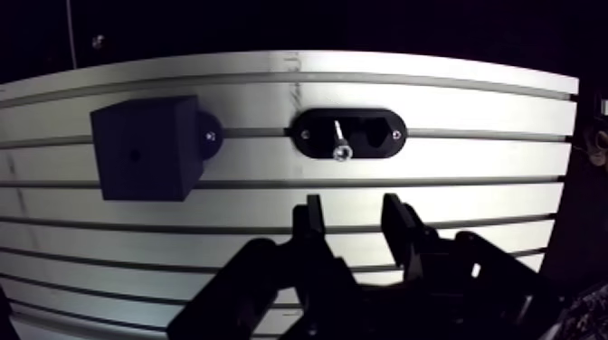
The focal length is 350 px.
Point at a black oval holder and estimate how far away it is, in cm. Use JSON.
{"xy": [362, 116], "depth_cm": 29.9}
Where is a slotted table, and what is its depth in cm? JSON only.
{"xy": [470, 118], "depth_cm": 30.7}
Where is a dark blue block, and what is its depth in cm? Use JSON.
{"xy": [145, 149], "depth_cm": 24.6}
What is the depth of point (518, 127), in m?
0.309
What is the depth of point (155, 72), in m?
0.295
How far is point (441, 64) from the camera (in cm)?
29.2
